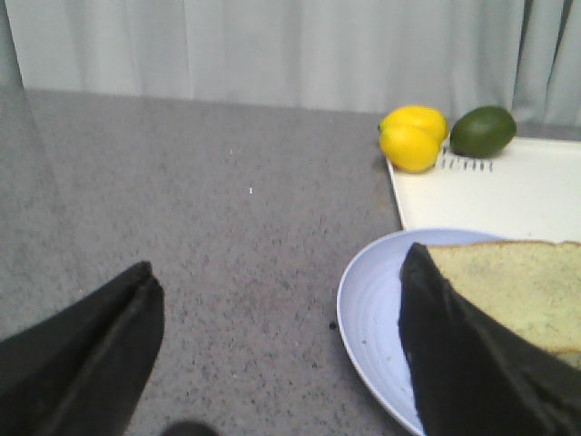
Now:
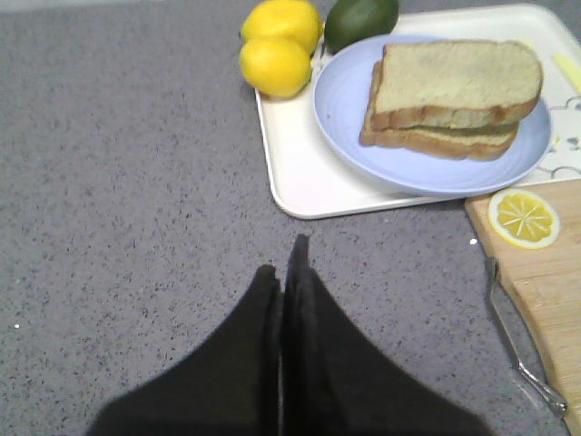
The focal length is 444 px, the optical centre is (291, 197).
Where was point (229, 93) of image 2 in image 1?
[363, 165]
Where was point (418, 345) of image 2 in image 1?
hidden
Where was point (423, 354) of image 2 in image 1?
hidden
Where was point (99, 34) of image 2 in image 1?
[264, 119]
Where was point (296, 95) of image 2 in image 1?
[423, 172]
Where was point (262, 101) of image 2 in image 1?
[394, 171]
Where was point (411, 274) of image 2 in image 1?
hidden
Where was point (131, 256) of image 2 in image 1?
[277, 248]
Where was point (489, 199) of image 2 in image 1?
out of view
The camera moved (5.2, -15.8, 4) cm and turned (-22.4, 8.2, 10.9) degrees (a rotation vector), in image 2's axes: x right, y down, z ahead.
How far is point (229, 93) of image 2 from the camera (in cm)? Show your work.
Same point in image 1: (363, 165)
Lens distortion: small
With the camera's turn undone = (363, 165) rotated by (22.4, -8.2, -10.9) degrees = (277, -31)
Parallax in y = -31 - 93 = -124 px
Pixels from centre = -31 - 197 = -228 px
Depth = (focal length · move down - pixels from centre · move ahead) / parallax = (444 · (-15.8) - (-228) · 4) / (-124) = (-7015.2 - (-912)) / (-124) = -6103.2 / (-124) = 49.2 cm
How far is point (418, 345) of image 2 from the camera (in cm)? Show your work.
Same point in image 1: hidden, so can't triangulate
Estimated depth ≈ 32.6 cm
